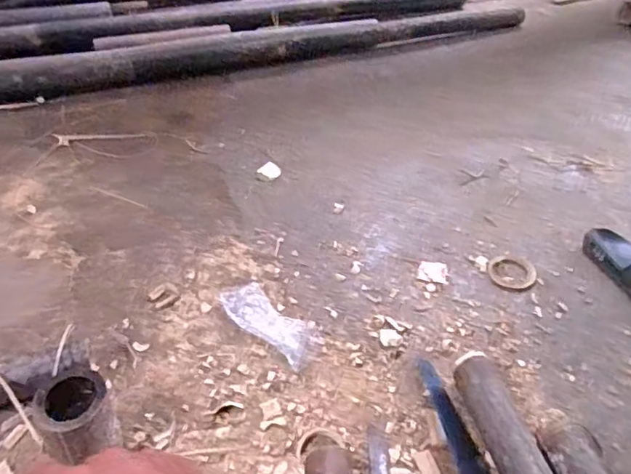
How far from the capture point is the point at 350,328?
1.019 metres

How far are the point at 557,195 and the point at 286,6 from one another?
4.153ft

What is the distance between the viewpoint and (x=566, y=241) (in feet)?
3.950

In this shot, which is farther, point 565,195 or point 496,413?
point 565,195

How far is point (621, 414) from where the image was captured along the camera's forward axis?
2.848 feet

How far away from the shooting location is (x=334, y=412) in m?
0.897

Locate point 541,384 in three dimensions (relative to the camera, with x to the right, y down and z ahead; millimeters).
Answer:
(376, 245, 925)

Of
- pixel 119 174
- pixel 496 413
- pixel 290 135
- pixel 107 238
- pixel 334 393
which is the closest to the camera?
pixel 496 413

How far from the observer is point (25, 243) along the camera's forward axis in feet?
3.706

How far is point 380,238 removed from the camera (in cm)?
117.5

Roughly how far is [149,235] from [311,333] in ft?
1.315

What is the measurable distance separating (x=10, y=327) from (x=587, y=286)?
3.504 feet

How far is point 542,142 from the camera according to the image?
4.676 ft

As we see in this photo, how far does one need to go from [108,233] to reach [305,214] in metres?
0.415

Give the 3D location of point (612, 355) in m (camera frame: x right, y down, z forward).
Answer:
(0.520, 0.208, 0.972)

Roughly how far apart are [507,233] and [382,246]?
279 millimetres

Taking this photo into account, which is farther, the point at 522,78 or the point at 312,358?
the point at 522,78

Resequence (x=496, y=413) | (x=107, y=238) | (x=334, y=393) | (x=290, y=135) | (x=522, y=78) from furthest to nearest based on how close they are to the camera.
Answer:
(x=522, y=78) > (x=290, y=135) > (x=107, y=238) > (x=334, y=393) > (x=496, y=413)

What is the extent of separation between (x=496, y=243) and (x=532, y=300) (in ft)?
0.546

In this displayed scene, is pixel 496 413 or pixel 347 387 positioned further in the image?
pixel 347 387

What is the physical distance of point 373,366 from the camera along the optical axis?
3.150ft

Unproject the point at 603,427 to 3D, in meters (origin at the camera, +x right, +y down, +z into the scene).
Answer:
(0.448, 0.297, 0.864)

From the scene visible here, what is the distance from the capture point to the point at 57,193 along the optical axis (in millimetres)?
1220
